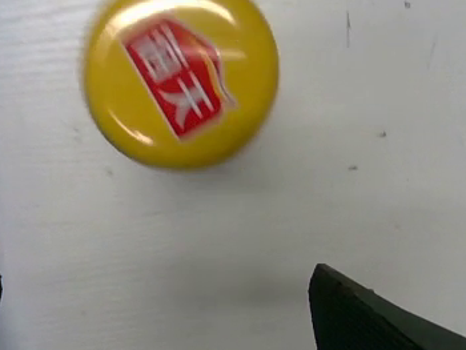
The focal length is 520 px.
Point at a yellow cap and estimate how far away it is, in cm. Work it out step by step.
Position in the image: (181, 51)
Endpoints: (84, 69), (277, 69)
Size in pixels = 277 - 84 = 193 px
Real size ≈ 3.1 cm
Distance = focal length * real size / size in pixels = 520 * 3.1 / 193 = 8.4 cm
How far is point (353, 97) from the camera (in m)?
0.26
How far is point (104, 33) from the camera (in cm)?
8.3
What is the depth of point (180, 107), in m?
0.08
